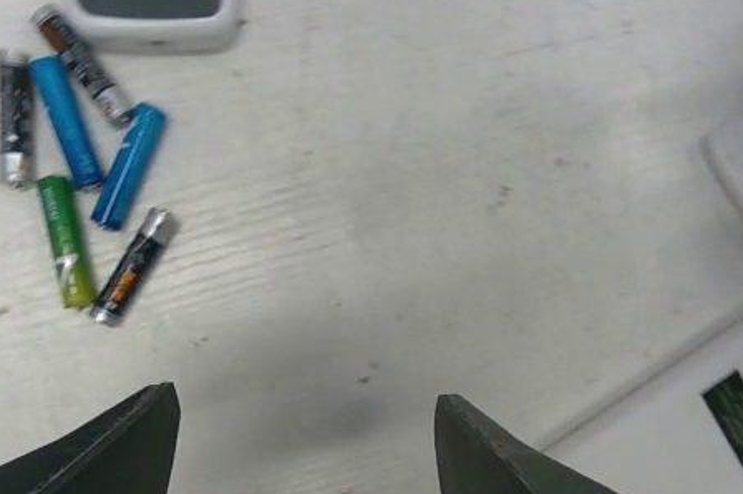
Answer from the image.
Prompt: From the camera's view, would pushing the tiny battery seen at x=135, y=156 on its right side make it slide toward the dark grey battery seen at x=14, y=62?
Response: yes

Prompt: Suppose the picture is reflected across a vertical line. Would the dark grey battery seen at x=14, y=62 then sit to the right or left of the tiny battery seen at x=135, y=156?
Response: right

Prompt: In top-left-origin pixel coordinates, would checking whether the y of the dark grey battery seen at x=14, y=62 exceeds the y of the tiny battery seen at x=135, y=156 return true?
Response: no

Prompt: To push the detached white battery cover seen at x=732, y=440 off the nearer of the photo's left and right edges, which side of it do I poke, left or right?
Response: left

